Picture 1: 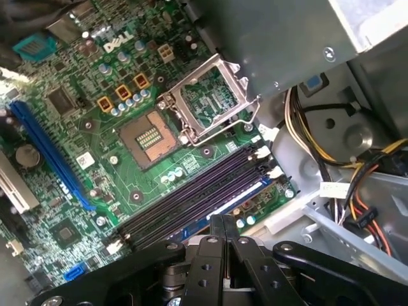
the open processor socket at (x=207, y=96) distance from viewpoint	22.2 centimetres
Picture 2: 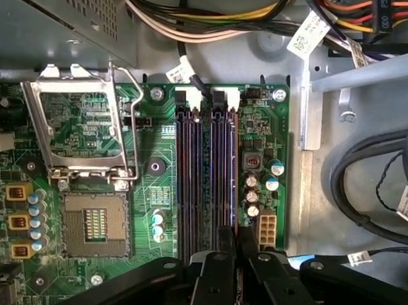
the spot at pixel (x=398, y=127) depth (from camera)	19.5 centimetres
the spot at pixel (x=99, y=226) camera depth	19.2 centimetres
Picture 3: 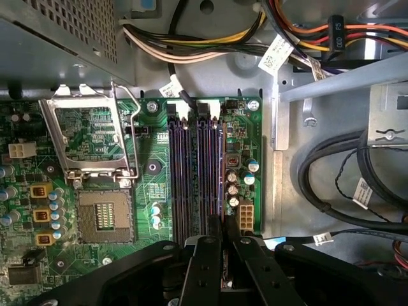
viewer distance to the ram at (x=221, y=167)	17.7 centimetres
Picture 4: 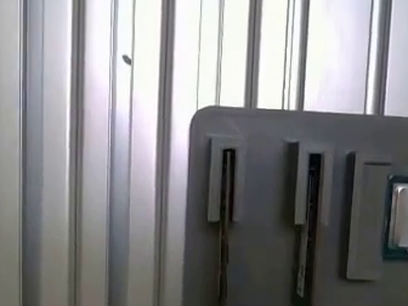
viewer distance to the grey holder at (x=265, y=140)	21.7 centimetres
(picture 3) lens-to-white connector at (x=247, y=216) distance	18.1 centimetres
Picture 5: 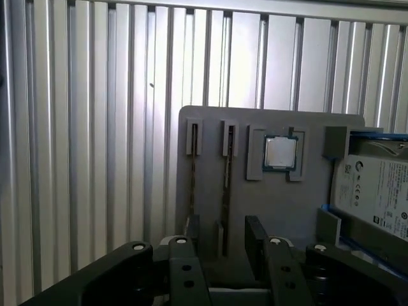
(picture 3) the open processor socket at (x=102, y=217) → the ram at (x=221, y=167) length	9.7 centimetres
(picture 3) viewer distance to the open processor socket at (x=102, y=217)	18.9 centimetres
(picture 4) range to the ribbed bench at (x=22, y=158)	22.4 centimetres
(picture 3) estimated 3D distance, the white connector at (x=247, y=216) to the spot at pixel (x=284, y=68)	11.1 centimetres
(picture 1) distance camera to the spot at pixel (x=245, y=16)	14.2 centimetres
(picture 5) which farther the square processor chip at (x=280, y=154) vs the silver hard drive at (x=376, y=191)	The square processor chip
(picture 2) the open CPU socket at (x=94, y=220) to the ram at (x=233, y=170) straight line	9.2 centimetres
